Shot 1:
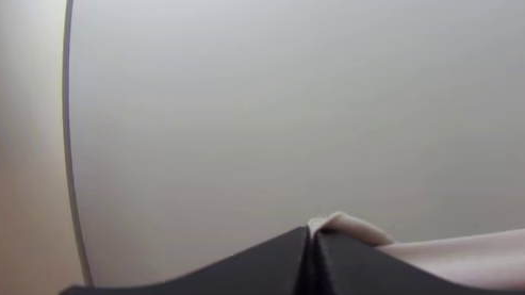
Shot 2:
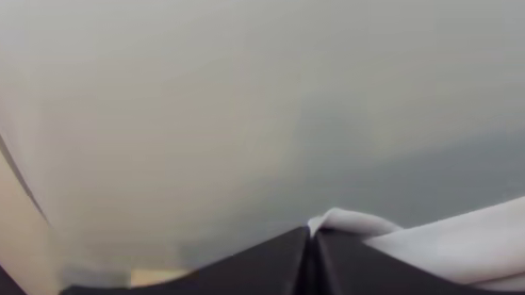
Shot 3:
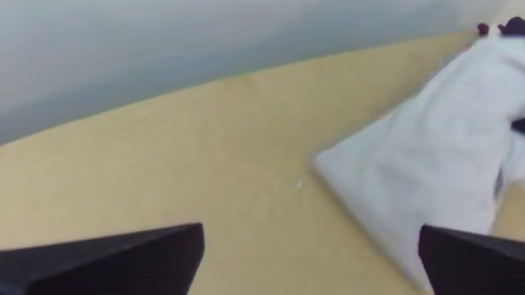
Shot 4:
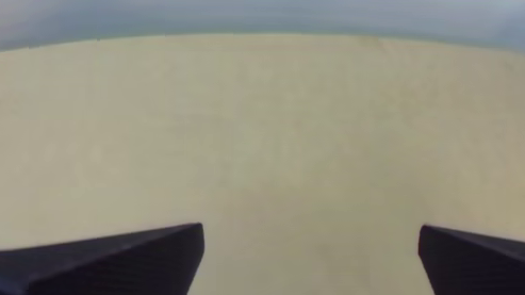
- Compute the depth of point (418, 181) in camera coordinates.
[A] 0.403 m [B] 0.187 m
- [A] 0.403 m
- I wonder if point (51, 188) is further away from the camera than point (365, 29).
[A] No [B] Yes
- [A] No
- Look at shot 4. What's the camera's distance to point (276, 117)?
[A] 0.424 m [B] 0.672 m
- [A] 0.424 m
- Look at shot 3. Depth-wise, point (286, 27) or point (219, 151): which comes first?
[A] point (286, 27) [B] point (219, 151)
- [B] point (219, 151)
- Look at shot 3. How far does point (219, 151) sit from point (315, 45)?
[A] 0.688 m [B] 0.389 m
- [B] 0.389 m
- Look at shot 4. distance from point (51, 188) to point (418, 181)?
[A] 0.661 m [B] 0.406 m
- [B] 0.406 m
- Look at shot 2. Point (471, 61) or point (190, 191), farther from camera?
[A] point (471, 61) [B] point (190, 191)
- [B] point (190, 191)
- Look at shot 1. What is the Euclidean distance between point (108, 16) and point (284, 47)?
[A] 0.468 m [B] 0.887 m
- [A] 0.468 m
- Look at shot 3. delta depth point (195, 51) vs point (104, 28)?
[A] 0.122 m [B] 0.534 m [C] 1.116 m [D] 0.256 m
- [A] 0.122 m
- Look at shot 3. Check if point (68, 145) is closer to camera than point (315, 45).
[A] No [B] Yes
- [B] Yes
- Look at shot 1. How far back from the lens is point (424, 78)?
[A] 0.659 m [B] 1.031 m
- [A] 0.659 m
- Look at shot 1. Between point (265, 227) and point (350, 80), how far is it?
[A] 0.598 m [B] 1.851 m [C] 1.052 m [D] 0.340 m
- [D] 0.340 m
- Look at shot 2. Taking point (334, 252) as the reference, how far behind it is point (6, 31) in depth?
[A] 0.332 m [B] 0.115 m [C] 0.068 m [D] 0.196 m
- [A] 0.332 m
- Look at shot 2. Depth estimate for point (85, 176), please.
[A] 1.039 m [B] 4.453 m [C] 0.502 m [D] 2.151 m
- [C] 0.502 m
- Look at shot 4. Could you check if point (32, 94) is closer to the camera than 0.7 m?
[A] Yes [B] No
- [A] Yes
